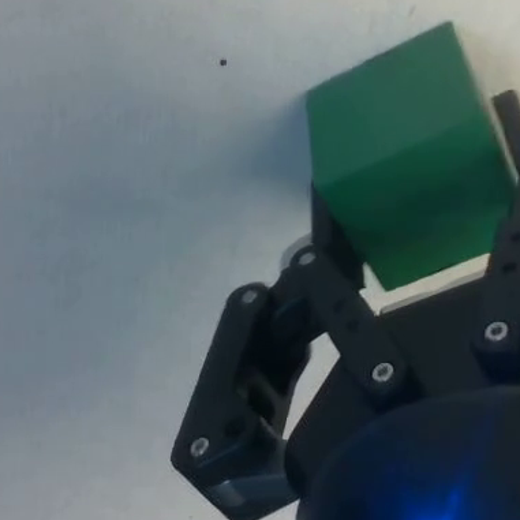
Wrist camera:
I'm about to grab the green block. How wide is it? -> 4.9 centimeters
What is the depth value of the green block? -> 22.4 centimeters
